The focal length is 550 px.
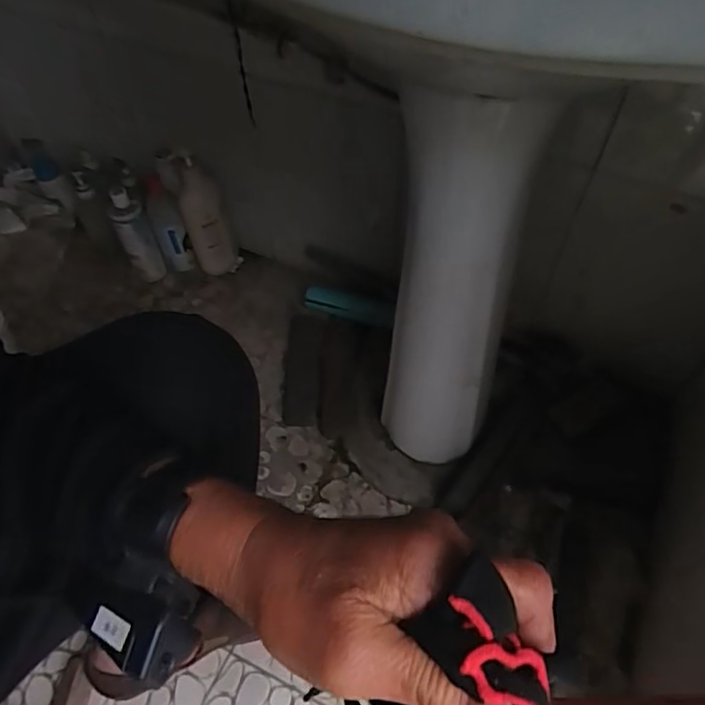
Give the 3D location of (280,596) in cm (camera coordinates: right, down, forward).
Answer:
(-3.0, 10.2, 23.9)

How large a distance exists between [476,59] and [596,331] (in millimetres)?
710

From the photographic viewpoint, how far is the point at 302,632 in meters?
0.228

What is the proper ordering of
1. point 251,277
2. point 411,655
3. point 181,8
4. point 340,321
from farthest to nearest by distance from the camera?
point 251,277
point 340,321
point 181,8
point 411,655

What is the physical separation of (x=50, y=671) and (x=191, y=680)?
178mm

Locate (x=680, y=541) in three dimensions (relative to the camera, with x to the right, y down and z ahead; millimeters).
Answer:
(401, 230, 667)

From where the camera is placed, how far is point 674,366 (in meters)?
0.817

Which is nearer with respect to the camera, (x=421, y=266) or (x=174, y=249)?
(x=421, y=266)

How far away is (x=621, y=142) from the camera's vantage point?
114.7 cm

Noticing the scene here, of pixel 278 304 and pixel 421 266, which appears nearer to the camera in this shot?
pixel 421 266

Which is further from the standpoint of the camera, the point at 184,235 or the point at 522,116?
the point at 184,235

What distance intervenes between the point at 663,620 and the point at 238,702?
1.733ft

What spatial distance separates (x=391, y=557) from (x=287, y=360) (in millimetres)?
770

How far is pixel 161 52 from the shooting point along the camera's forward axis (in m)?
0.805

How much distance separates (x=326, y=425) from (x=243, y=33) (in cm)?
57.1

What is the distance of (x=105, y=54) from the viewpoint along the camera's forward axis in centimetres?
86.7

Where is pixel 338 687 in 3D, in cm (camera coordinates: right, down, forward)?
(-0.5, 12.6, 21.6)

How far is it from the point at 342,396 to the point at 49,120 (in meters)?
0.789

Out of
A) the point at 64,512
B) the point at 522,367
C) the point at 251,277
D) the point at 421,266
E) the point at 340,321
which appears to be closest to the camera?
the point at 64,512

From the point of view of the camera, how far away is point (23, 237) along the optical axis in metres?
1.065

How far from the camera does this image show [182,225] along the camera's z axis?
1.029 metres

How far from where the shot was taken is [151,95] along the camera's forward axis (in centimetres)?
89.5

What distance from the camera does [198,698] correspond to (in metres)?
0.711
